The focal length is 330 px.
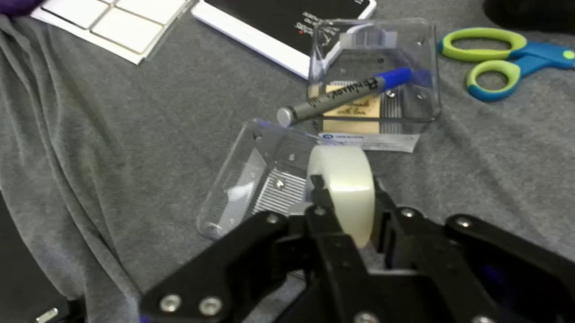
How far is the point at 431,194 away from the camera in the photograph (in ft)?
0.962

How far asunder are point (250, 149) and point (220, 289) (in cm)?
25.0

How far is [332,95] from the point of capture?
0.269 m

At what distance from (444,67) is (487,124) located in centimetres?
7.6

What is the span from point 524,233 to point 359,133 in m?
0.158

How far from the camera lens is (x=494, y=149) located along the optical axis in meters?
0.302

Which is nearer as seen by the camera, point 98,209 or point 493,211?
point 493,211

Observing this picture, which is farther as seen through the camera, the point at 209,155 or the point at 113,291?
the point at 209,155

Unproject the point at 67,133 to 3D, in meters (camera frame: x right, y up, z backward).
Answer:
(-0.241, 0.032, -0.361)

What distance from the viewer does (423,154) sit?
0.308 meters

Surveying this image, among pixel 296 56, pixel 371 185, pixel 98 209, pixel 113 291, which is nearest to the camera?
pixel 371 185

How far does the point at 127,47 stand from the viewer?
41.1 cm

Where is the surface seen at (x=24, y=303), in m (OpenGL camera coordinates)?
(-0.237, -0.128, -0.299)

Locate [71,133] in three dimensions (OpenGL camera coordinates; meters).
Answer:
(-0.238, 0.032, -0.363)

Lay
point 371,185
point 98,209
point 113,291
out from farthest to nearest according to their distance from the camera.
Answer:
point 98,209 > point 113,291 > point 371,185

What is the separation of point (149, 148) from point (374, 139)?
9.12 inches

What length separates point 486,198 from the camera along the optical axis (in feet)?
0.939

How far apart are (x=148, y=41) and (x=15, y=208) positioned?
23.6 cm

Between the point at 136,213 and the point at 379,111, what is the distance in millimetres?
256

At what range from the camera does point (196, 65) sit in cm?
38.6

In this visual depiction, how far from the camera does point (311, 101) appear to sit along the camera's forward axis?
25.8cm

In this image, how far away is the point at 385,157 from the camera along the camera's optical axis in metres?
0.312

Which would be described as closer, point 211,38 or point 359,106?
point 359,106
